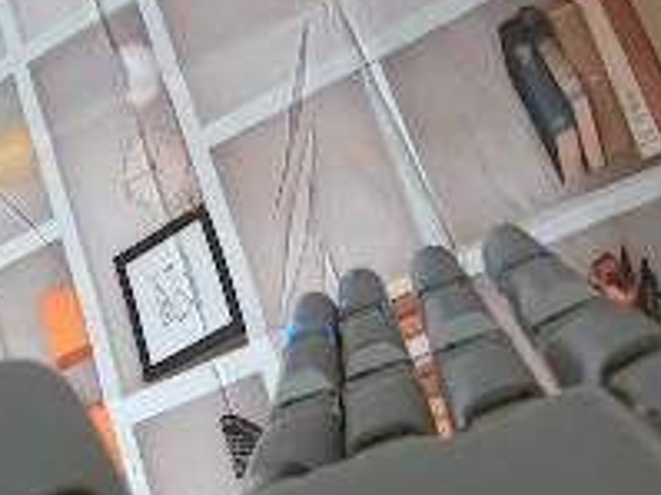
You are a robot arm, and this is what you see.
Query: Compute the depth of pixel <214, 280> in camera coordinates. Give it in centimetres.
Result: approximately 59.2 cm
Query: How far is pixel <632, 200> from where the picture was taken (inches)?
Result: approximately 20.5 in
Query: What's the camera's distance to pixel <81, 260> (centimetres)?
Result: approximately 62.6 cm
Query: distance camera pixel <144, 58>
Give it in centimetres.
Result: approximately 63.1 cm
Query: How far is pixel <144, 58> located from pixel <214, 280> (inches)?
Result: approximately 7.6 in
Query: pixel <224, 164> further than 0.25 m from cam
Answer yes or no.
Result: yes
